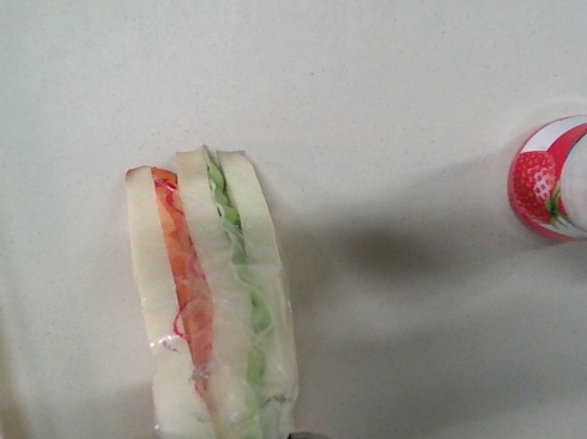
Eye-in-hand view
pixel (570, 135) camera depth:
7 in.
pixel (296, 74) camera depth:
7 in.
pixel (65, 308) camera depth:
8 in.
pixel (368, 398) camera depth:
8 in.
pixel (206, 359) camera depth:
5 in.
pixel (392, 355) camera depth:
8 in.
